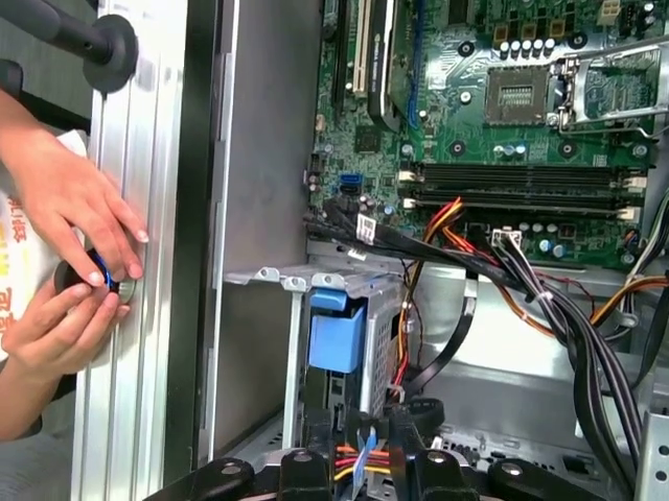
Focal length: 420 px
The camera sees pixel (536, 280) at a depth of 24.4 centimetres.
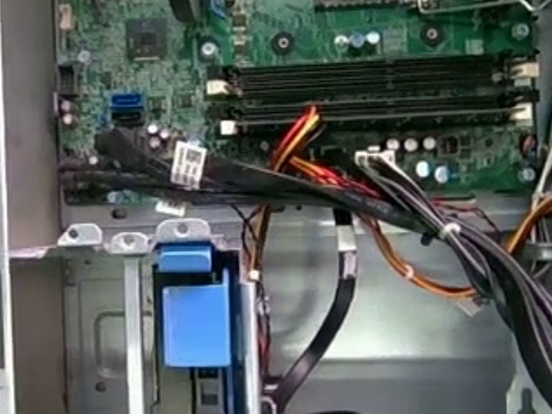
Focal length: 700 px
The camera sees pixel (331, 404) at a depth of 37.9 centimetres.
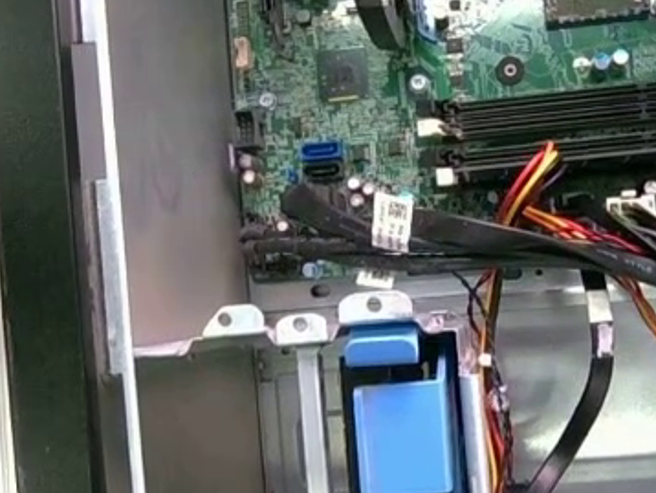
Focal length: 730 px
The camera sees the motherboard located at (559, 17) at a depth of 29.8 centimetres.
